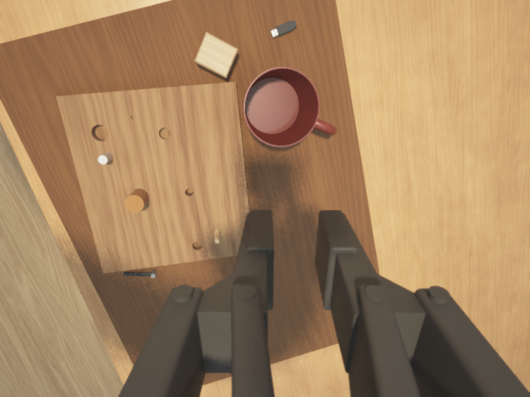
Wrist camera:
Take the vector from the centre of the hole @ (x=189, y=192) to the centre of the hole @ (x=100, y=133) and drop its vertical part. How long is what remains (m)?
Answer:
0.117 metres.
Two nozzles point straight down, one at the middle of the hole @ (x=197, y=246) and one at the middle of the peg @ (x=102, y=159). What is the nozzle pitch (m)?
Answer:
0.149 metres.
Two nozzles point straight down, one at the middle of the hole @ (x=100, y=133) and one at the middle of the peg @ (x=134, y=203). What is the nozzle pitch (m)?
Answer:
0.083 metres.
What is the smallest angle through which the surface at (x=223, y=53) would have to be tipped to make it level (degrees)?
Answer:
0 degrees.
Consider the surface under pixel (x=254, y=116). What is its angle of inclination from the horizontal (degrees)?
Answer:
0 degrees.
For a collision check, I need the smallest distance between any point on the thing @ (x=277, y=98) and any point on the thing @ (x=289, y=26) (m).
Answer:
0.041 metres.
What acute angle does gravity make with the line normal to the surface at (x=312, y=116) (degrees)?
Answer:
87 degrees.
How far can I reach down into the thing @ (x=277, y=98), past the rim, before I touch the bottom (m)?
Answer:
0.064 metres.
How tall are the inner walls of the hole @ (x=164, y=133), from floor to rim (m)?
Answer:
0.007 metres.
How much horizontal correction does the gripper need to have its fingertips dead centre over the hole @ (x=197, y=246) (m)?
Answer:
0.146 metres.
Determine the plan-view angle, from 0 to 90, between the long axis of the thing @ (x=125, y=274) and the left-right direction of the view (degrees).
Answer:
5 degrees.
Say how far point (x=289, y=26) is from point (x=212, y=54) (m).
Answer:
0.094 metres.
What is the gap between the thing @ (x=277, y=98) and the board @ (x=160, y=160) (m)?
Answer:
0.006 metres.
